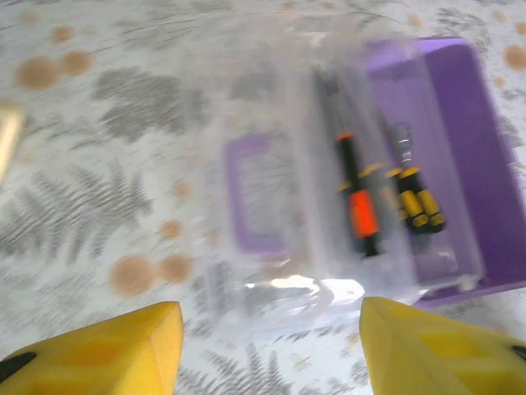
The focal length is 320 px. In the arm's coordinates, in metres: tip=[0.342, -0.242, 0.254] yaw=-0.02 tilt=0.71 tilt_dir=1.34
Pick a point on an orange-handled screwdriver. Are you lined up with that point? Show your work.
Orange-handled screwdriver: at (359, 202)
Going straight down, the gripper lands at: (227, 288)
Error right in the picture ≈ 0.095 m
Error up in the picture ≈ 0.067 m
Picture right, in the arm's axes = (cos(yaw), sin(yaw)) = (cos(-0.02), sin(-0.02)) = (1.000, -0.020)
Picture up, in the arm's axes = (-sin(yaw), cos(yaw)) = (0.020, 1.000)
Move = error right · picture right + error up · picture up = 0.095 · (1.000, -0.020) + 0.067 · (0.020, 1.000) = (0.096, 0.065) m
Goal = tip + move = (0.342, -0.242) + (0.096, 0.065) = (0.438, -0.177) m
Distance to move = √(0.096² + 0.065²) = 0.116 m
Lined up (within 0.02 m)? 0.116 ≥ 0.02, so no
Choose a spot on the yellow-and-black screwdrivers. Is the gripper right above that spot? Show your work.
Yellow-and-black screwdrivers: at (416, 206)
Going straight down, the gripper lands at: (227, 288)
Error right in the picture ≈ 0.156 m
Error up in the picture ≈ 0.069 m
Picture right, in the arm's axes = (cos(yaw), sin(yaw)) = (cos(-0.02), sin(-0.02)) = (1.000, -0.020)
Picture up, in the arm's axes = (-sin(yaw), cos(yaw)) = (0.020, 1.000)
Move = error right · picture right + error up · picture up = 0.156 · (1.000, -0.020) + 0.069 · (0.020, 1.000) = (0.157, 0.066) m
Goal = tip + move = (0.342, -0.242) + (0.157, 0.066) = (0.499, -0.176) m
Distance to move = √(0.157² + 0.066²) = 0.170 m
Lined up (within 0.02 m)? 0.170 ≥ 0.02, so no
